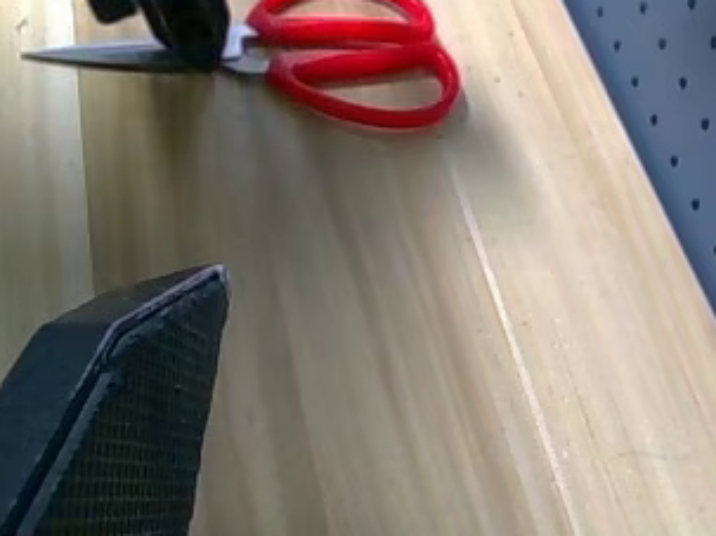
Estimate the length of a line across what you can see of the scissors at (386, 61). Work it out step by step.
Actual size: about 9.3 cm
Endpoints: (259, 1), (458, 95)
Size in pixels = sqrt((458 - 259)^2 + (95 - 1)^2) = 220 px
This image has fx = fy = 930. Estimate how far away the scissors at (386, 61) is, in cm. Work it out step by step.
Distance from the camera = focal length * actual size / size in pixels = 930 * 9.3 / 220 = 39.3 cm
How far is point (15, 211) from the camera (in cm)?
29.4
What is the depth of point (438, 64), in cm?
40.7
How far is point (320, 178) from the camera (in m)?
0.352
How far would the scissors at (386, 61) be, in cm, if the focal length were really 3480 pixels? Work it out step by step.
Distance from the camera = focal length * actual size / size in pixels = 3480 * 9.3 / 220 = 147.1 cm
